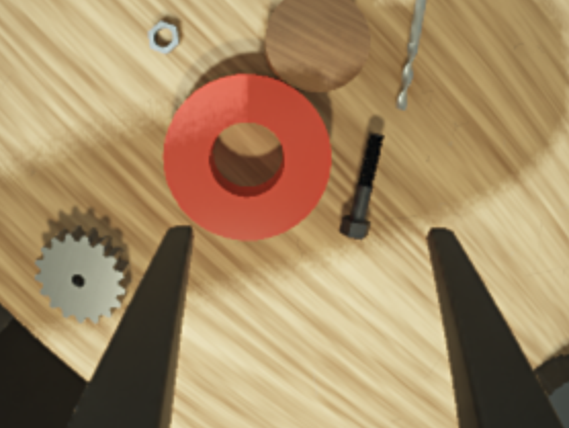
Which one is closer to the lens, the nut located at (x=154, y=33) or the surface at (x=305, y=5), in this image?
The closer one is the surface at (x=305, y=5).

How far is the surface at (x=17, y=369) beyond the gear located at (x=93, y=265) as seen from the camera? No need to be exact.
Around 16 inches deeper.

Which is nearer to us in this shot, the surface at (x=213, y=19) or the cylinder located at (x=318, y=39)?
The cylinder located at (x=318, y=39) is nearer.

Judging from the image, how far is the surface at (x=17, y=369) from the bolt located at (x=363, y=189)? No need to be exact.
Around 25 inches.

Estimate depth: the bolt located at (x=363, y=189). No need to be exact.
The depth is 9 inches.

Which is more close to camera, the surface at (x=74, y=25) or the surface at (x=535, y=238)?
The surface at (x=74, y=25) sits closer.

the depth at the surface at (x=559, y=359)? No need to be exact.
Depth: 10 inches.

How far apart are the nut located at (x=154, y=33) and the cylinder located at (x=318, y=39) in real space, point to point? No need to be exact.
Straight line: 3 inches.

